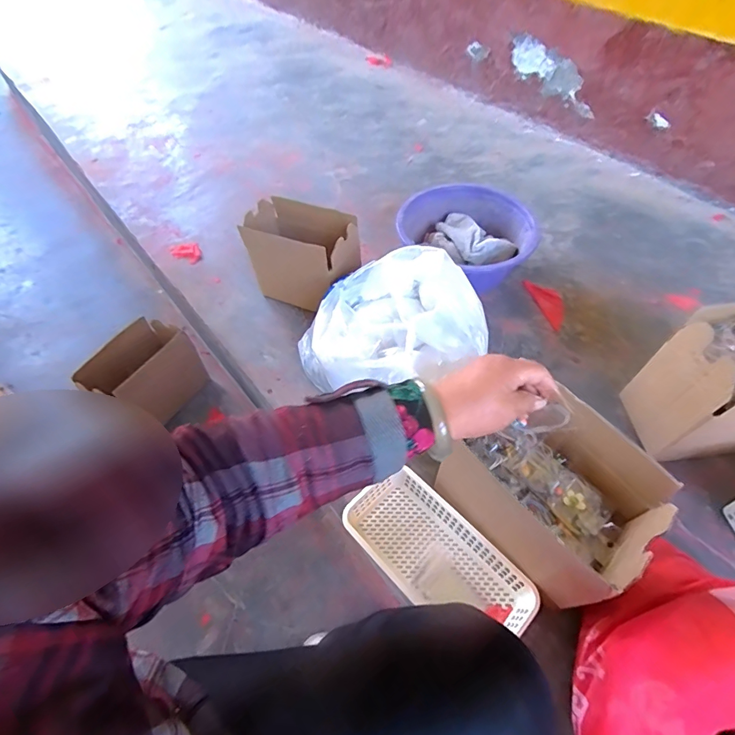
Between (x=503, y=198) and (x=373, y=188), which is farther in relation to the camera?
(x=373, y=188)

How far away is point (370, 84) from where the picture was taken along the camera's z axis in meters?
1.521

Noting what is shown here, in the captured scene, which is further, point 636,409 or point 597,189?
point 597,189

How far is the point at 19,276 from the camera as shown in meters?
1.324

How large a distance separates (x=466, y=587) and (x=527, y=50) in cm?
144.1

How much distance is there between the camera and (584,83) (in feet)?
3.891

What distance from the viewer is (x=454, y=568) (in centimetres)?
61.7

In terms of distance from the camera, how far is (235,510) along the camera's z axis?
0.319 m

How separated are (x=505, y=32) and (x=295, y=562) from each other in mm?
1545

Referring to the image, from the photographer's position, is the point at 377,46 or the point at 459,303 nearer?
the point at 459,303

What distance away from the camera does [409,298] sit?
0.764 m

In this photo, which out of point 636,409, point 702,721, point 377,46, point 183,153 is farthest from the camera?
point 377,46

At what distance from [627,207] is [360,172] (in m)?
0.723

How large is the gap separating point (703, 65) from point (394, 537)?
1249 mm

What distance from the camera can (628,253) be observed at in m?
0.991

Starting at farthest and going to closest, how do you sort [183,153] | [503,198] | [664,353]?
[183,153] → [503,198] → [664,353]

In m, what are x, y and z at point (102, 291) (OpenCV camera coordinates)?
(-0.779, -0.225, 1.251)

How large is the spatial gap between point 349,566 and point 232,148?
4.032 ft

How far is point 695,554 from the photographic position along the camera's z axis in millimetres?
615

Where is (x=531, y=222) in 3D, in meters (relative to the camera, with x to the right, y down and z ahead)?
(0.346, -0.306, 0.899)

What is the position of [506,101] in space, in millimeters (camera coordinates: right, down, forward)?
(452, -864, 1382)

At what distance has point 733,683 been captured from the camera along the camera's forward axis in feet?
1.152

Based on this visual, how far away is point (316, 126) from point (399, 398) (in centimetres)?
132.8
